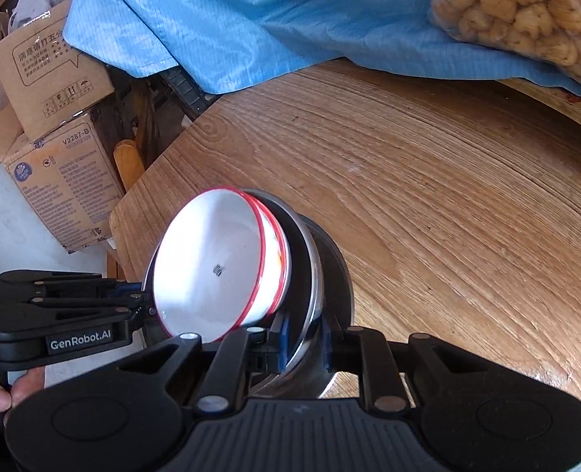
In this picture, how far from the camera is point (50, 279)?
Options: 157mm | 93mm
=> 157mm
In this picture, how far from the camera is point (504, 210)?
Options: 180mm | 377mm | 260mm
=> 180mm
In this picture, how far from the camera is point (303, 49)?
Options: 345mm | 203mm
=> 345mm
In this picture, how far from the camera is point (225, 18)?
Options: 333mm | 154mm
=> 333mm
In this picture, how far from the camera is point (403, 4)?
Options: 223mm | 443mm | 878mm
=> 223mm
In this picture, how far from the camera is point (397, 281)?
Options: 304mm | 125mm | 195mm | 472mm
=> 195mm
